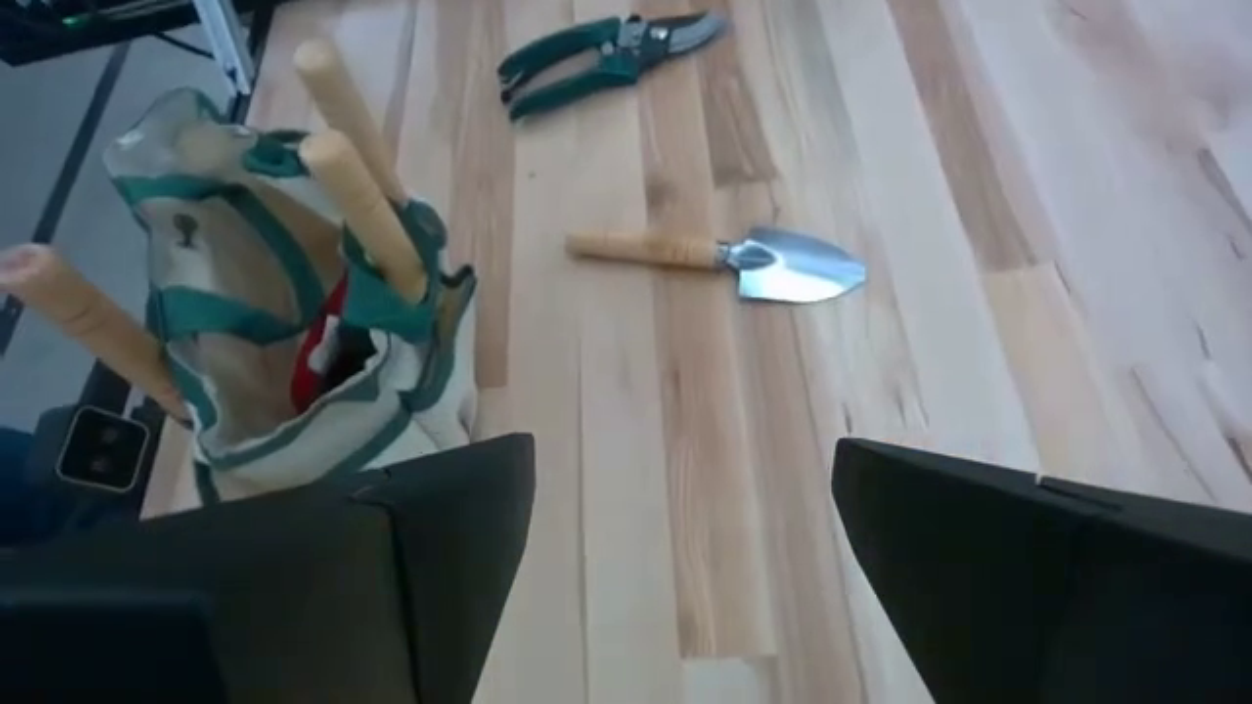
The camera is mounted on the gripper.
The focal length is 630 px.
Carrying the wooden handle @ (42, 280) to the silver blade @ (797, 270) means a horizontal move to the right in the frame.
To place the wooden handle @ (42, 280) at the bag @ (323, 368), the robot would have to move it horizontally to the right in the image.
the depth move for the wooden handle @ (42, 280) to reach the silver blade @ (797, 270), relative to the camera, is farther
